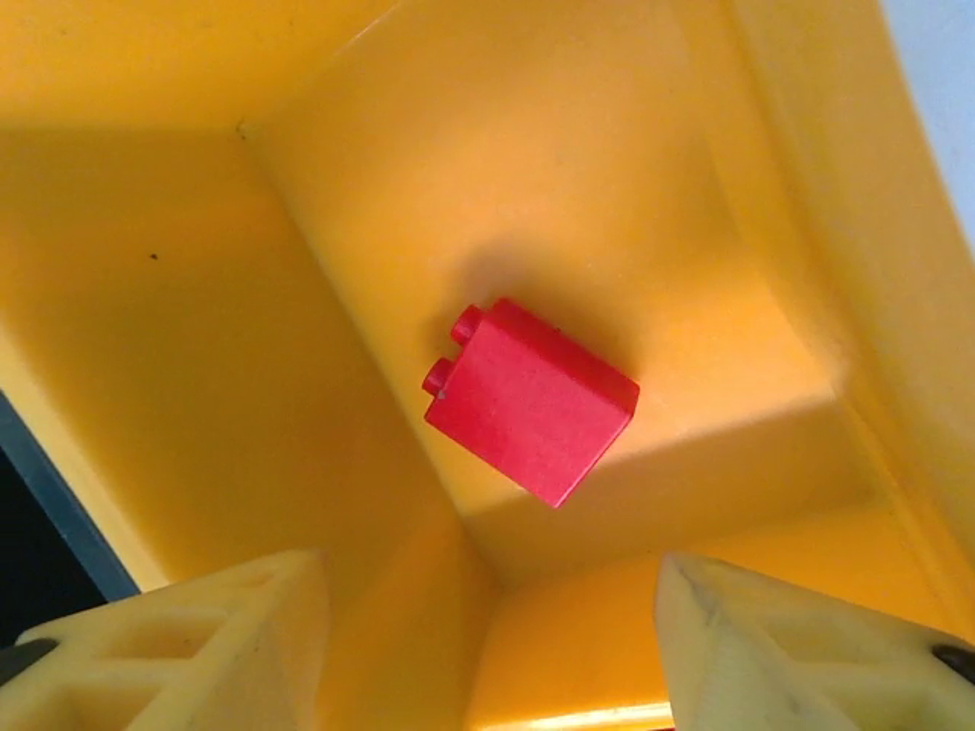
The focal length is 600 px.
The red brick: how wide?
38 mm
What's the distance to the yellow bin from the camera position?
152 mm
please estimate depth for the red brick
129 mm
